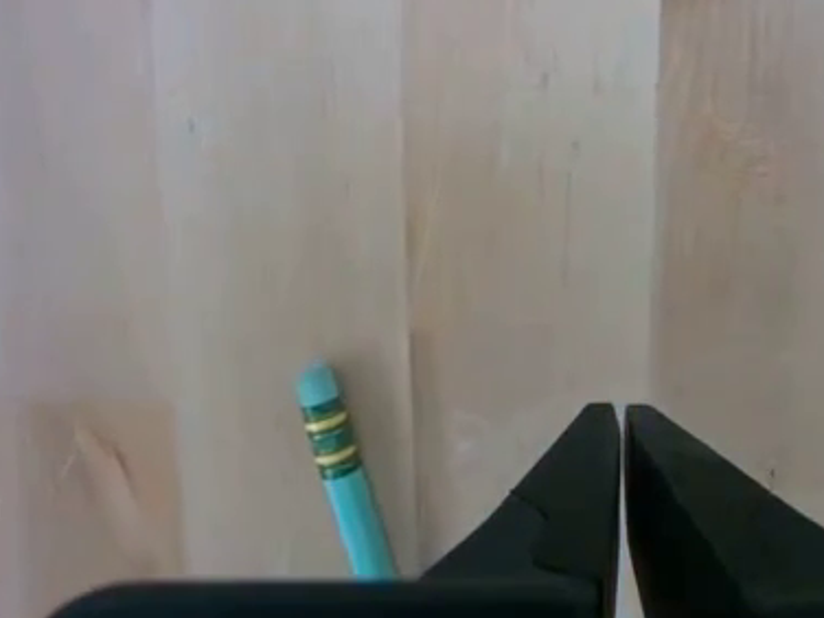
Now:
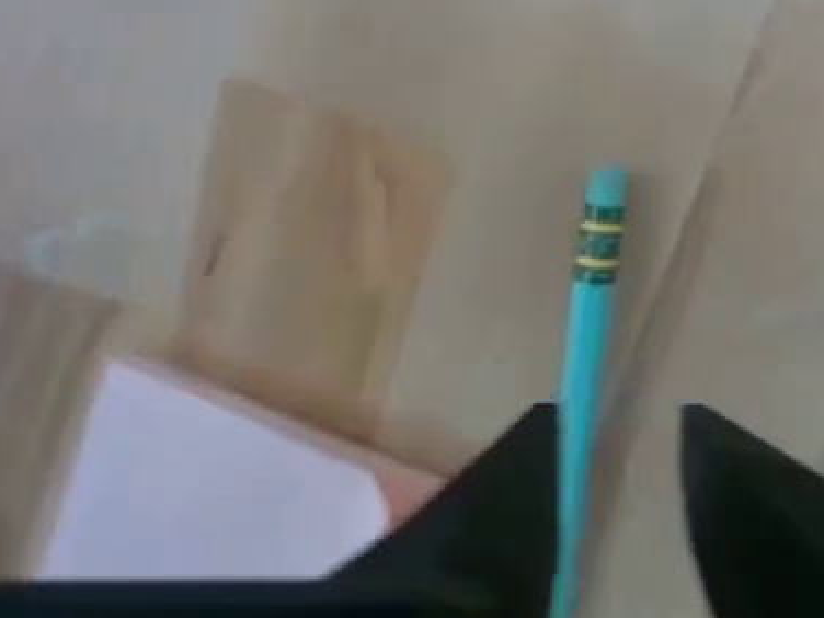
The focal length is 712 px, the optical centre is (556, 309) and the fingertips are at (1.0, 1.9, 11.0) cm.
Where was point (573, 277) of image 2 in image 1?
[320, 476]
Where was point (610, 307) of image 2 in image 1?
[359, 493]
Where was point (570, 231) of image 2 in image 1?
[304, 431]
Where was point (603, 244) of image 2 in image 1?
[331, 438]
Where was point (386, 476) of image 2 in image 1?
out of view
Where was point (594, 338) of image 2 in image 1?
[361, 526]
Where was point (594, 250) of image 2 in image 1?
[326, 448]
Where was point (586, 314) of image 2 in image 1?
[344, 507]
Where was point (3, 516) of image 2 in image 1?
out of view
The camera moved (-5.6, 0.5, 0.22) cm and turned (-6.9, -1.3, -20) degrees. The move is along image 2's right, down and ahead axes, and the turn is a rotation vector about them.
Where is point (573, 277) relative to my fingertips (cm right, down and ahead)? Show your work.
Match in image 1: (320, 476)
Lens distortion: small
Corrected for the turn = (320, 476) rotated by (6.9, 1.3, 20) degrees = (313, 303)
Parallax in x = 313 - 573 = -260 px
Pixels from centre = 313 - 556 = -243 px
Depth = (focal length · move right - pixels from centre · move ahead) / parallax = (712 · (-5.6) - (-243) · 0.22) / (-260) = (-3987.2 - (-53.46)) / (-260) = -3933.74 / (-260) = 15.1 cm
Right of the camera = (x - centre x) · depth / focal length = (573 - 556) · 15.1 / 712 = 0.4 cm
Down from the camera = (y - centre y) · depth / focal length = (277 - 309) · 15.1 / 712 = -0.7 cm
Offset = (right, down, depth) - fingertips = (0.4, -0.7, 15.1) - (1.0, 1.9, 11.0) = (-0.6, -2.6, 4.1) cm
Between the fingers? no
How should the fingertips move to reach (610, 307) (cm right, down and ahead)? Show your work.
Match in image 1: (359, 493)
Lens distortion: small
Corrected for the turn = (359, 493) rotated by (6.9, 1.3, 20) degrees = (344, 332)
Parallax in x = 344 - 610 = -266 px
Pixels from centre = 344 - 556 = -212 px
Depth = (focal length · move right - pixels from centre · move ahead) / parallax = (712 · (-5.6) - (-212) · 0.22) / (-266) = (-3987.2 - (-46.64)) / (-266) = -3940.56 / (-266) = 14.8 cm
Right of the camera = (x - centre x) · depth / focal length = (610 - 556) · 14.8 / 712 = 1.1 cm
Down from the camera = (y - centre y) · depth / focal length = (307 - 309) · 14.8 / 712 = 0.0 cm
Offset = (right, down, depth) - fingertips = (1.1, 0.0, 14.8) - (1.0, 1.9, 11.0) = (0.1, -1.9, 3.8) cm
Between the fingers? no
